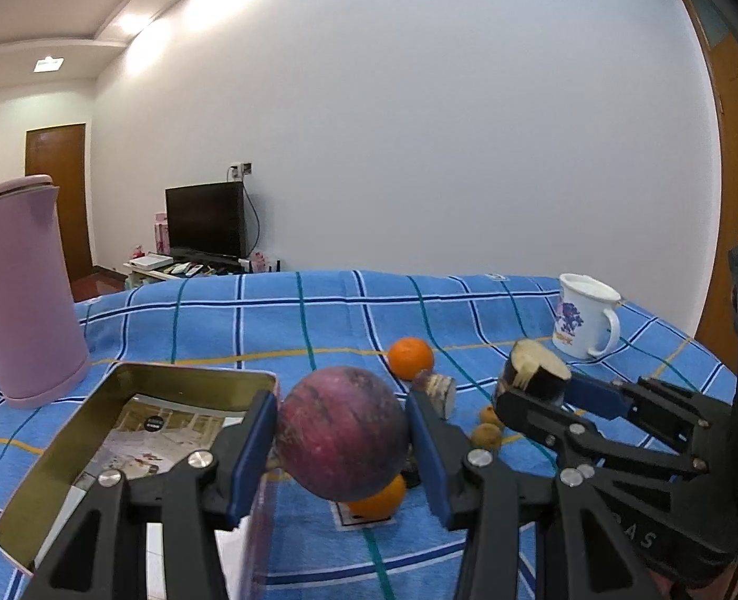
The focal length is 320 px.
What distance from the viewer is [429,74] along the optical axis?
3.781ft

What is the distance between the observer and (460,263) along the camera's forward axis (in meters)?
1.36

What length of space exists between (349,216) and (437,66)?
847 mm

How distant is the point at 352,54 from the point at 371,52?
0.10 m

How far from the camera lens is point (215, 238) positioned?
68.33 inches

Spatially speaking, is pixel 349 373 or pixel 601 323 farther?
pixel 601 323

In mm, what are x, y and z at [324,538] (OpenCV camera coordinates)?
(-22, 137, 146)

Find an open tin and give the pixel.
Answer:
[65,434]

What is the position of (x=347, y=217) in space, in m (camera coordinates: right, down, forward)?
(-0.100, -0.400, 1.514)

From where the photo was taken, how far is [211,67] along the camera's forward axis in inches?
61.36

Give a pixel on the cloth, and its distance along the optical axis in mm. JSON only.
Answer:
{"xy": [298, 319], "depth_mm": 371}

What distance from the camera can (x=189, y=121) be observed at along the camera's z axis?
1752 mm

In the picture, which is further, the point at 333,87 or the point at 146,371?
the point at 333,87

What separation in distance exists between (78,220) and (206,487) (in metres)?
4.53

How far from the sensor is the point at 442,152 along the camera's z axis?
4.096 feet

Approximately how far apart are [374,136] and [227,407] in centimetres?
139.8

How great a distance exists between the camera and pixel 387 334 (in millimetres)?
386

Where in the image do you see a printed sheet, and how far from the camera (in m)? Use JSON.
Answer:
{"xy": [161, 430], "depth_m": 0.203}

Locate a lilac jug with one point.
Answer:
(19, 293)

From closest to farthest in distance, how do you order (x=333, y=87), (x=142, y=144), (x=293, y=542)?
1. (x=293, y=542)
2. (x=333, y=87)
3. (x=142, y=144)

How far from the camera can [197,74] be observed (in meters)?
1.61
